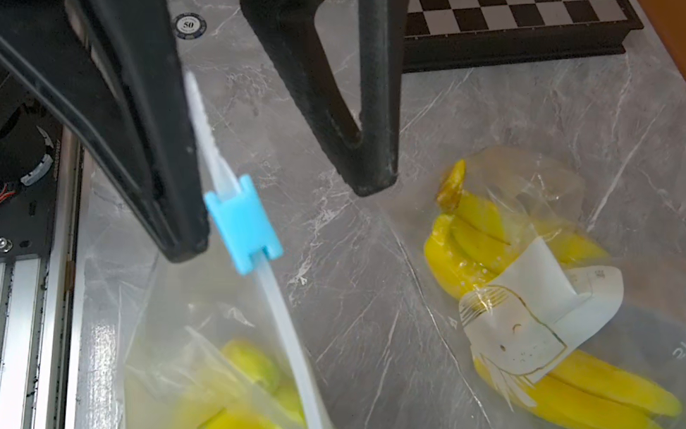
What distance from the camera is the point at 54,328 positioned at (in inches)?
15.77

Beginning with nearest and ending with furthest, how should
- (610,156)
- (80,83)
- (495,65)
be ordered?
(80,83), (610,156), (495,65)

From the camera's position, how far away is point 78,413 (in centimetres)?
37.1

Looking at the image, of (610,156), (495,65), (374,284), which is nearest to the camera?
(374,284)

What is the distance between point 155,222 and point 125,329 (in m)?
0.355

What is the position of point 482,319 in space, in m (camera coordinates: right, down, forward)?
(0.101, 0.072, 0.342)

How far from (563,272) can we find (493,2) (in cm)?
39.2

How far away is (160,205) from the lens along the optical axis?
93 millimetres

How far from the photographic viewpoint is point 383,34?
0.114 m

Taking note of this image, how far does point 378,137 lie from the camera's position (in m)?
0.120

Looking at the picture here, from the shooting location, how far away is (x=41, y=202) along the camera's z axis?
17.47 inches

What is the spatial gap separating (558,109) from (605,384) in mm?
307

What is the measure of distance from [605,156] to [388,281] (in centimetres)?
29.5

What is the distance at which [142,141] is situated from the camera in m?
0.089

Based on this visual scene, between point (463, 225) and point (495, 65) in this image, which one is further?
point (495, 65)

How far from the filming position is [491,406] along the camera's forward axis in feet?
1.314

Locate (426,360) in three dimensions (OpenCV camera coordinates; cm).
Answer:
(7.3, 12.1, 41.5)

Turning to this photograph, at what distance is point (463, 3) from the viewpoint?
1.904 feet

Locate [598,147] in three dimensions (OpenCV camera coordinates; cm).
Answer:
(28.9, -6.9, 54.6)

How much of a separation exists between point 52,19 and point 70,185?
41.7cm

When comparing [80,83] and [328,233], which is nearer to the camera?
[80,83]

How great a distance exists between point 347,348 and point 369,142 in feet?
1.043

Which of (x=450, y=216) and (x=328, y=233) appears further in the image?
(x=328, y=233)
